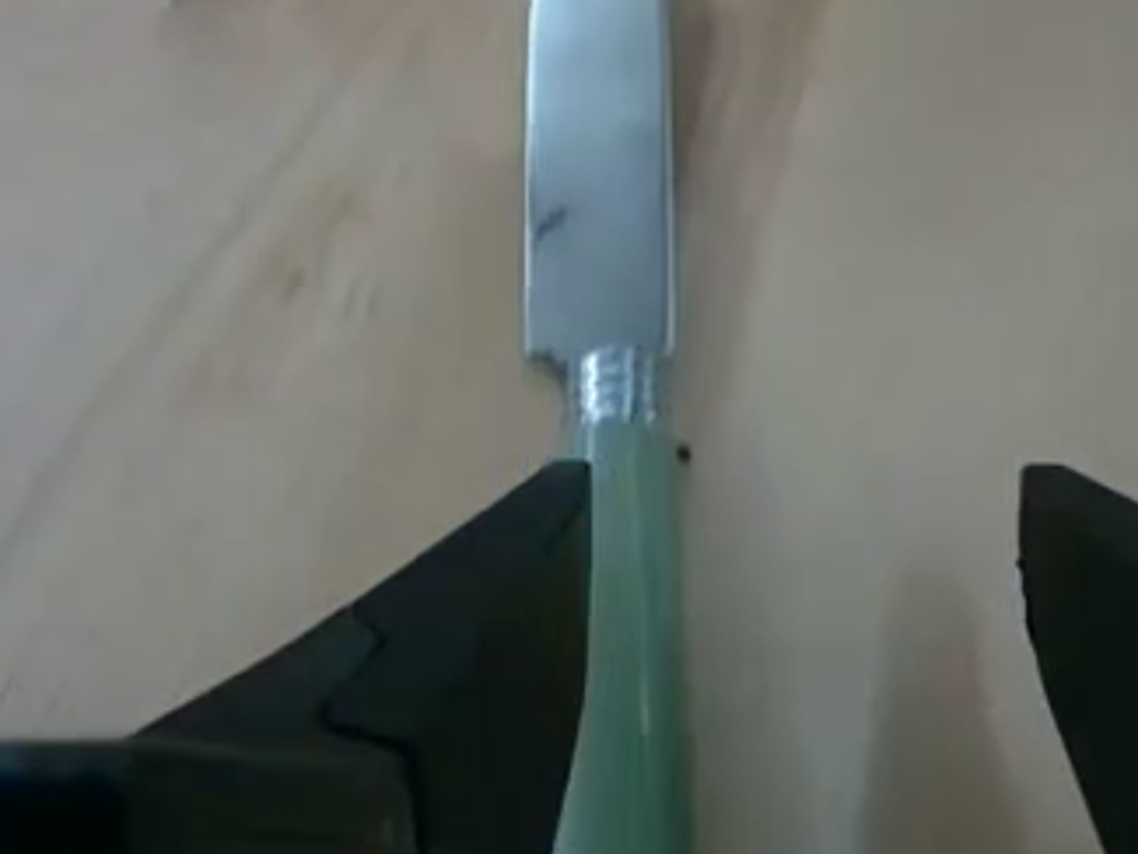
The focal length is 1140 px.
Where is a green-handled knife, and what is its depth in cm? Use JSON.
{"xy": [600, 92], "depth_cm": 15.0}
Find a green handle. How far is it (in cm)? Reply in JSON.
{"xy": [639, 803], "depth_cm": 11.3}
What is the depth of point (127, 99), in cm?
14.9
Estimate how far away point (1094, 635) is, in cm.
8.8
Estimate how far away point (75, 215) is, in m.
0.14
